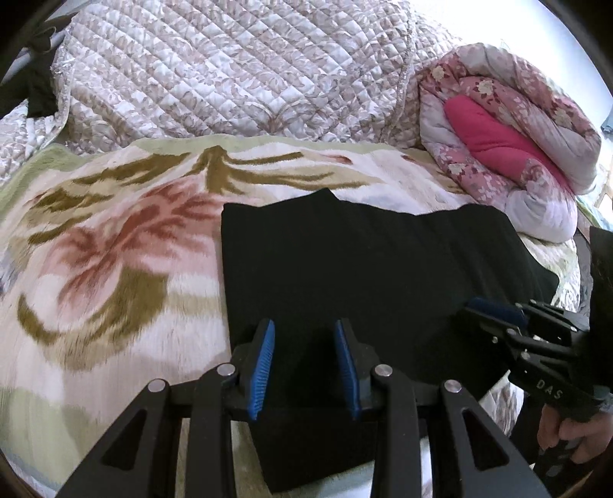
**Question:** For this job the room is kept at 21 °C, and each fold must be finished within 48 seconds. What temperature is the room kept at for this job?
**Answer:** The room is kept at 21 °C.

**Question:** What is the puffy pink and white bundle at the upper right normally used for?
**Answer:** It looks like rolled-up bedding, which is normally used to keep someone warm and comfortable while resting.

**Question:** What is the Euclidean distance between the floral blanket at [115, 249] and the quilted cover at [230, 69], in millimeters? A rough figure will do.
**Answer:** 397 mm

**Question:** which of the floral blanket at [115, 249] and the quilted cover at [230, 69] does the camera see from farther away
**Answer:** the quilted cover

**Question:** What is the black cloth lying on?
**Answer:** A fuzzy floral blanket

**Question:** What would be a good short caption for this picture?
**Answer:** Grippers ready to handle black cloth

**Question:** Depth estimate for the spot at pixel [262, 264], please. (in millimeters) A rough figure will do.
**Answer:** 157 mm

